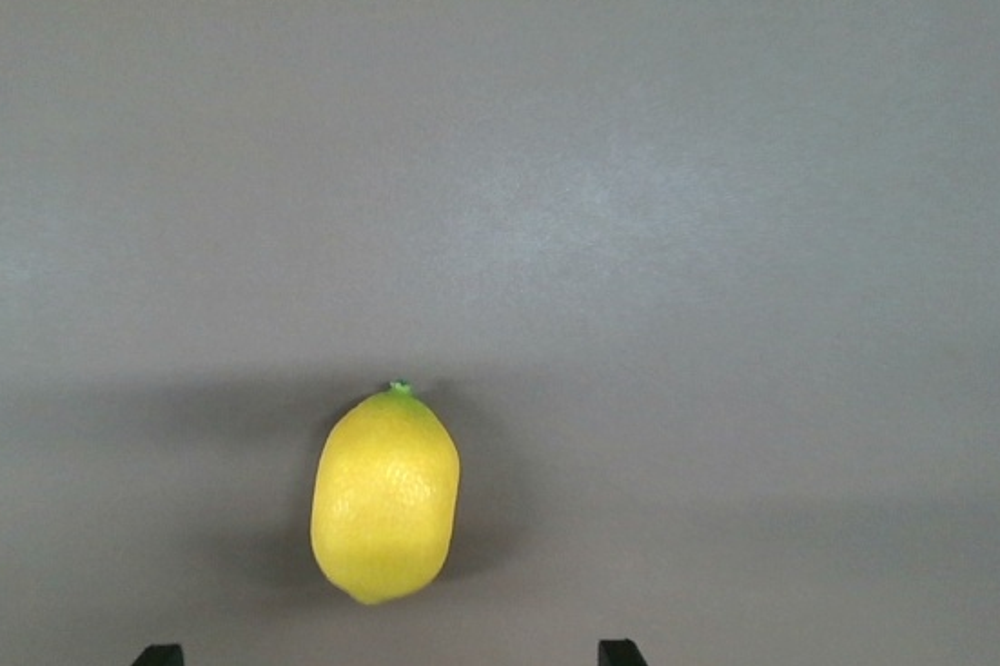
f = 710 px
Prompt: Would the hand remain short of the lemon following a 50 mm forward move along its axis?
Response: yes

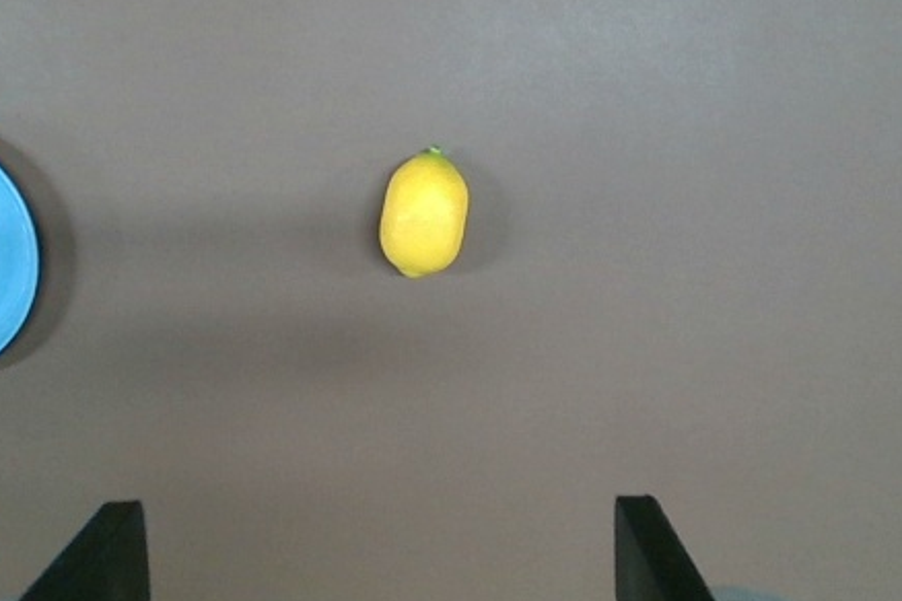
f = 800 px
Prompt: Would the hand remain short of the lemon following a 300 mm forward move along its axis?
Response: yes

